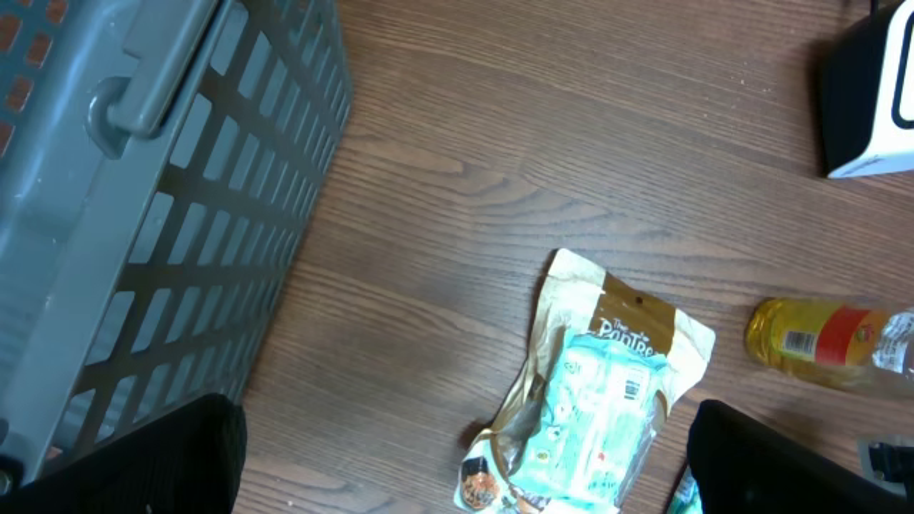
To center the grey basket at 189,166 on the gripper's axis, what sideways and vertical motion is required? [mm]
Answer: left 101 mm, up 27 mm
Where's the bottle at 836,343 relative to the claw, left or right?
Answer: right
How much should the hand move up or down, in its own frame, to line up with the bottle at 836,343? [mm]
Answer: down 117 mm
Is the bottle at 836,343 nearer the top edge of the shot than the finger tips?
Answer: yes
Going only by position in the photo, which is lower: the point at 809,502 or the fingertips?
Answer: the point at 809,502
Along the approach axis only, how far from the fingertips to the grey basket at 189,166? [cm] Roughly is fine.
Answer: approx. 10 cm
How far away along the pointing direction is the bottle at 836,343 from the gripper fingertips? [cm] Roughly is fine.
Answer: approx. 18 cm
